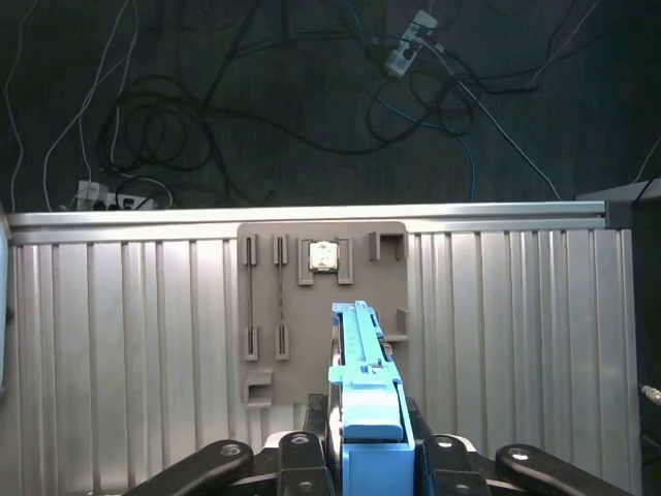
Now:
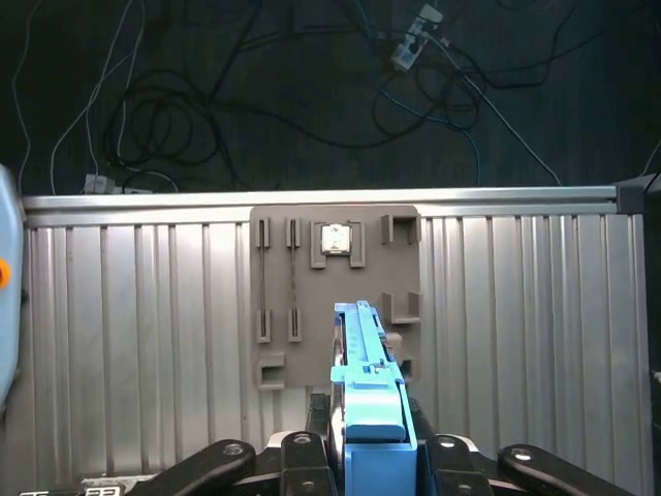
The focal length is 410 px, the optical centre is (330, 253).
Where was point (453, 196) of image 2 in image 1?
[442, 212]
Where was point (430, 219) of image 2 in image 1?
[418, 235]
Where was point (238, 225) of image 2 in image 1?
[225, 242]
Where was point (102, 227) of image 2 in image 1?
[89, 244]
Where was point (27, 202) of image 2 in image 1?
[12, 219]
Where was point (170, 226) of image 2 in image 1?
[158, 243]
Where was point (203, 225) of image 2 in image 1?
[191, 242]
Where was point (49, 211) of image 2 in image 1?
[35, 228]
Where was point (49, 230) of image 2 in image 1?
[34, 247]
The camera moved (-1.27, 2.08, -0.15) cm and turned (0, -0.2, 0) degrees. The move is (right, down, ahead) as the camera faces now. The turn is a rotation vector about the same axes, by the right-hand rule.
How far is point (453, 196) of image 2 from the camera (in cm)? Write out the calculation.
In image 1: (442, 212)
Lens distortion: small
Corrected for the turn = (442, 212) rotated by (0, 0.2, 0) degrees = (444, 212)
Disparity in y = 212 - 196 = 16 px
Pixels from centre = 212 - 253 = -41 px
Depth = (focal length * move down - pixels from centre * move ahead) / disparity = (410 * 2.08 - (-41) * (-0.15)) / 16 = (852.8 - 6.15) / 16 = 846.65 / 16 = 52.9 cm
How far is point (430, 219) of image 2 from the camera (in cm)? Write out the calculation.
In image 1: (418, 235)
Lens distortion: small
Corrected for the turn = (418, 235) rotated by (0, 0.2, 0) degrees = (419, 235)
Disparity in y = 235 - 219 = 16 px
Pixels from centre = 235 - 253 = -18 px
Depth = (focal length * move down - pixels from centre * move ahead) / disparity = (410 * 2.08 - (-18) * (-0.15)) / 16 = (852.8 - 2.7) / 16 = 850.1 / 16 = 53.1 cm
